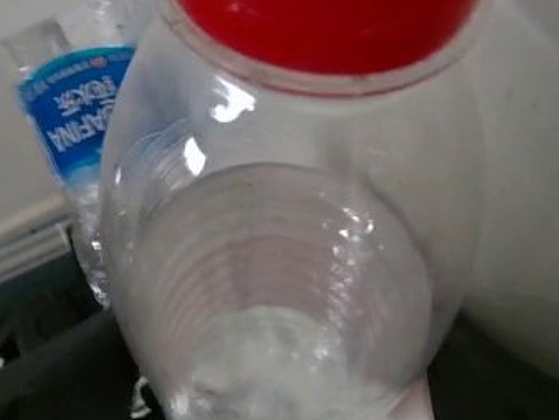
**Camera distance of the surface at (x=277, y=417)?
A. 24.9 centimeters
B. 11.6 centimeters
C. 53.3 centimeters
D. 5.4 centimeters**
B. 11.6 centimeters

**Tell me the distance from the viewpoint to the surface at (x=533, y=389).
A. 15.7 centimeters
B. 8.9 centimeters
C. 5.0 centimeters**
B. 8.9 centimeters

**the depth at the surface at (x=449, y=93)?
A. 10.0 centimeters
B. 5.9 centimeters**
A. 10.0 centimeters

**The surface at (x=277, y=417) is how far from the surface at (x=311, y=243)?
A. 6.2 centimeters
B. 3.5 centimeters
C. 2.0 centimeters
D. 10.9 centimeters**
B. 3.5 centimeters

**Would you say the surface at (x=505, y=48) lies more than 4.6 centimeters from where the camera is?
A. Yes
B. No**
A. Yes

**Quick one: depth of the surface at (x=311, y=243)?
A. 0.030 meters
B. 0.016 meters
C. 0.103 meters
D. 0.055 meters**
C. 0.103 meters

